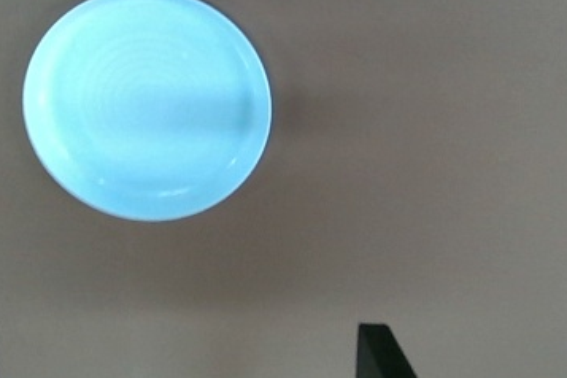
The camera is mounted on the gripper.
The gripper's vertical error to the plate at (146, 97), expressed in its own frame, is 1.5 in up.
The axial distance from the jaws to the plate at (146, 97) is 12.4 in.
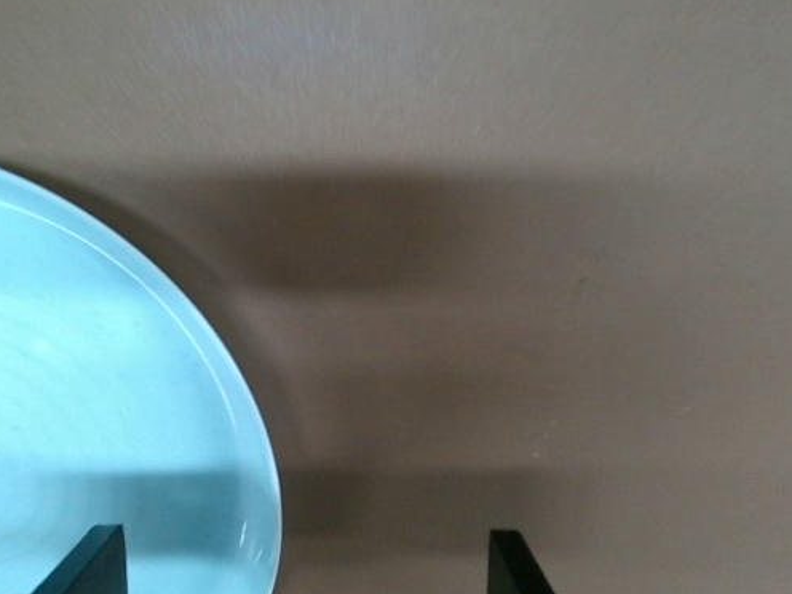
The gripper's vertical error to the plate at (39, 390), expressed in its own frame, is 1.6 in up.
